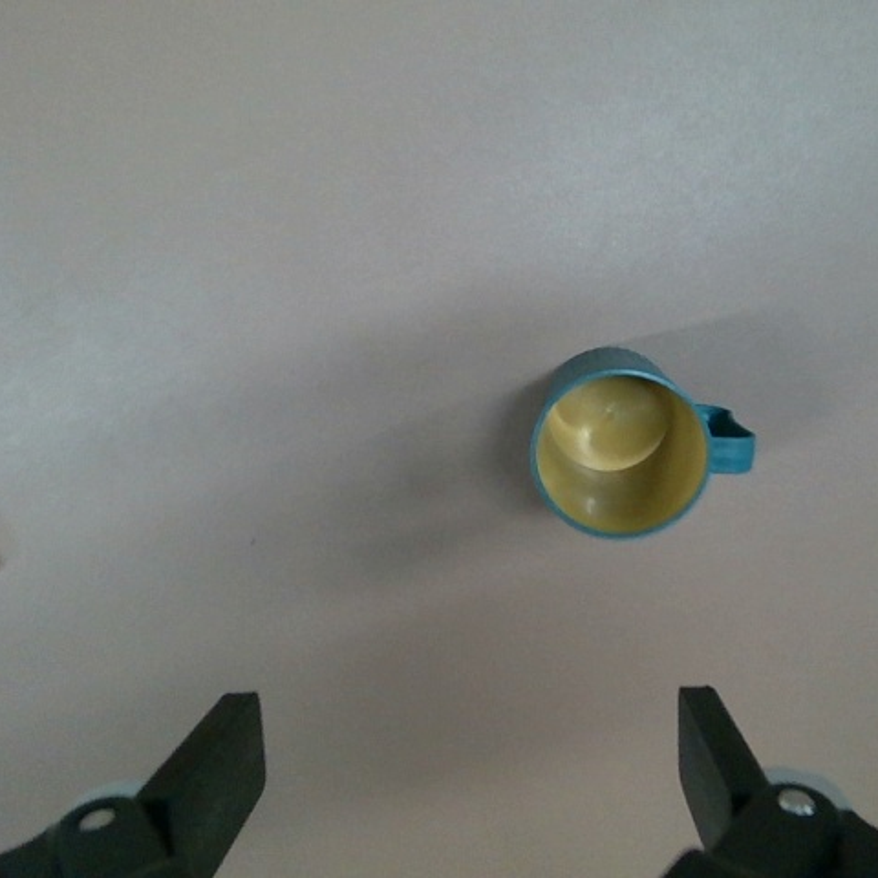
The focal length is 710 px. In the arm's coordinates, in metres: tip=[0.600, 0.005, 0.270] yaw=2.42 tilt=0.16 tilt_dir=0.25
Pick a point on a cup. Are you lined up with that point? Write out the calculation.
Cup: at (628, 449)
Spot straight below the gripper: (530, 462)
Error right in the picture ~ 0.053 m
Error up in the picture ~ -0.009 m
Picture right, in the arm's axes = (cos(yaw), sin(yaw)) = (cos(2.42), sin(2.42)) = (-0.751, 0.661)
Picture up, in the arm's axes = (-sin(yaw), cos(yaw)) = (-0.661, -0.751)
Move = error right * picture right + error up * picture up = 0.053 * (-0.751, 0.661) + (-0.009) * (-0.661, -0.751) = (-0.034, 0.042) m
New position = tip + move = (0.600, 0.005) + (-0.034, 0.042) = (0.566, 0.047) m
Distance to move = sqrt((-0.034)**2 + 0.042**2) = 0.054 m
Lined up (within 0.02 m)? 0.054 >= 0.02, so no
